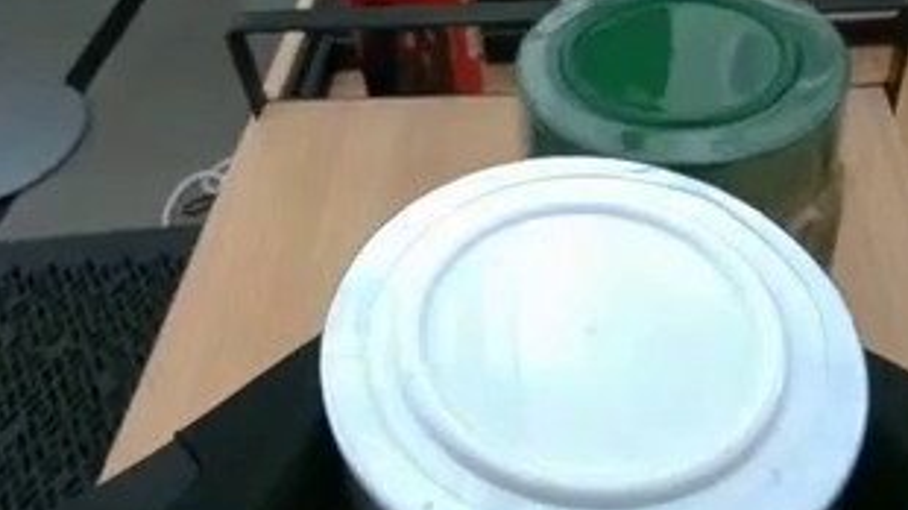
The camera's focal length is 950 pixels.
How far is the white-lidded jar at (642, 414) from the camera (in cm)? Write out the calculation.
Real size ≈ 4.3 cm
Endpoints: (329, 414), (865, 414)
Size in the image = 865 - 329 = 536 px
Depth = focal length * real size / size in the image = 950 * 4.3 / 536 = 7.6 cm
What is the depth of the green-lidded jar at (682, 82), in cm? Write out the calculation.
Real size ≈ 4.4 cm
Endpoints: (534, 27), (836, 140)
Size in the image = sqrt((836 - 534)^2 + (140 - 27)^2) = 322 px
Depth = focal length * real size / size in the image = 950 * 4.4 / 322 = 13.0 cm
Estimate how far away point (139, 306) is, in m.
0.71
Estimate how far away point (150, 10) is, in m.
2.22
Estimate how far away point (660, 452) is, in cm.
7.3
